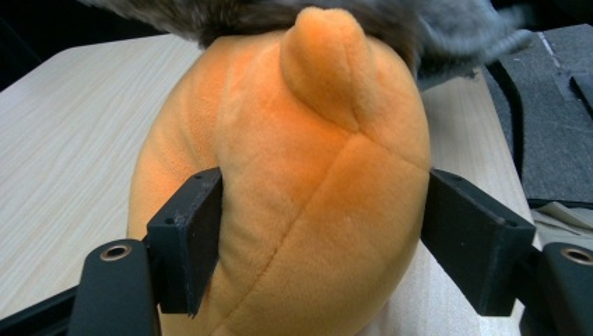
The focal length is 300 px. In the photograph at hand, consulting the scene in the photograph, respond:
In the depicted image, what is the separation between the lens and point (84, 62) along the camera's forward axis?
440 millimetres

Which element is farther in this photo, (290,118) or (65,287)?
(65,287)

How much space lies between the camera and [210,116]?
8.8 cm

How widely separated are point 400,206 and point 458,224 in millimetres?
16

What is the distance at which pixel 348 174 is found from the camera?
0.233 feet

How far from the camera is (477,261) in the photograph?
6.9 cm

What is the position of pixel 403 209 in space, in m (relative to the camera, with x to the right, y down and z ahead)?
(0.026, 0.010, 0.075)

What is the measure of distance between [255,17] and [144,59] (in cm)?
35.7

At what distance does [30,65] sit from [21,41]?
0.372 ft

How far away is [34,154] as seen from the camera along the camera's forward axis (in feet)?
0.965

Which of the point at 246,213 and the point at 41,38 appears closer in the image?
the point at 246,213

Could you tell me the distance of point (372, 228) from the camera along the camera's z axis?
71 mm

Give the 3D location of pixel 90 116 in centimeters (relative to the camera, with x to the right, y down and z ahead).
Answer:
(-22.1, -5.5, 32.3)

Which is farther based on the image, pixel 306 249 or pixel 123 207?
pixel 123 207

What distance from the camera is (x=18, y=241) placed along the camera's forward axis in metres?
0.217

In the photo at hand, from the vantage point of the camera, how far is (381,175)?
0.072 m
